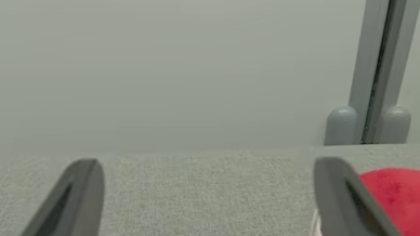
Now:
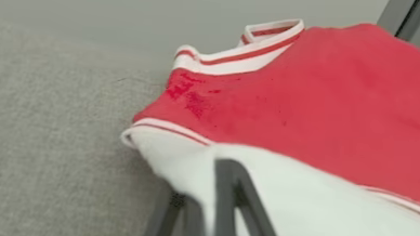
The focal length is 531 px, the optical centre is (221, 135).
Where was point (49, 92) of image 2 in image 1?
hidden
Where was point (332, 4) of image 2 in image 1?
[311, 66]
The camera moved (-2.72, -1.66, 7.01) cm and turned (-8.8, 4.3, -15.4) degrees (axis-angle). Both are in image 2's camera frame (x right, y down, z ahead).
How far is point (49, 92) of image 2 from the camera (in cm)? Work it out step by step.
Same point in image 1: hidden, so can't triangulate
Depth ≈ 22.9 cm
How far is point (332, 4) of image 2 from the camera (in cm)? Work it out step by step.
Same point in image 1: (311, 66)
Lens distortion: small
With the camera's turn undone = (311, 66) rotated by (8.8, -4.3, 15.4) degrees = (299, 5)
Disparity in x = 299 − 332 = -33 px
Pixels from centre = 299 − 221 = 78 px
Depth = (focal length × move right − pixels from centre × move ahead) / disparity = (531 × (-2.72) − 78 × 7.01) / (-33) = (-1444.32 − 546.78) / (-33) = -1991.1 / (-33) = 60.3 cm
